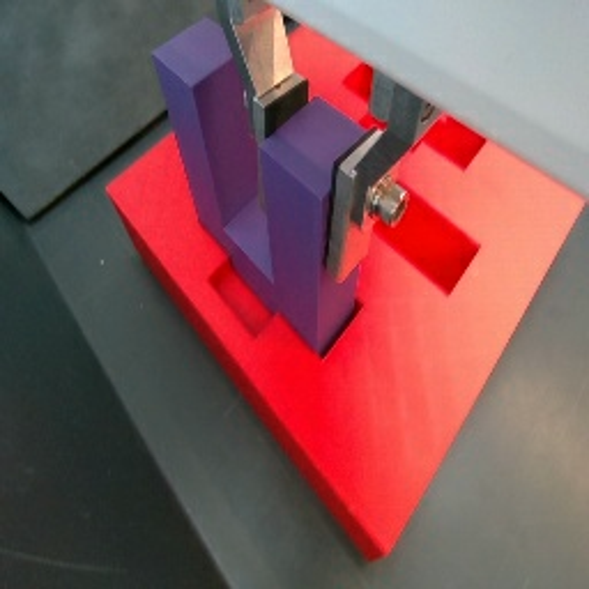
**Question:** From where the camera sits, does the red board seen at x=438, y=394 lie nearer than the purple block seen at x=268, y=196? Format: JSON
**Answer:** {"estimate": false}

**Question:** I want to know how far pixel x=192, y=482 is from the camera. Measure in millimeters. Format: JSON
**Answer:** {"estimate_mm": 210}

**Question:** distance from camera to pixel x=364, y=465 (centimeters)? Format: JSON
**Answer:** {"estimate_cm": 15.9}

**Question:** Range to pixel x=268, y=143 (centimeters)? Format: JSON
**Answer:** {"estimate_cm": 13.1}

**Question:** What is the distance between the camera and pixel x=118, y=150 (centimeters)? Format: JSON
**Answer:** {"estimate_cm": 33.4}

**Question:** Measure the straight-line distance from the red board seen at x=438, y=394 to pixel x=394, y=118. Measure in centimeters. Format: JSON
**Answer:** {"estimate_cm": 10.5}

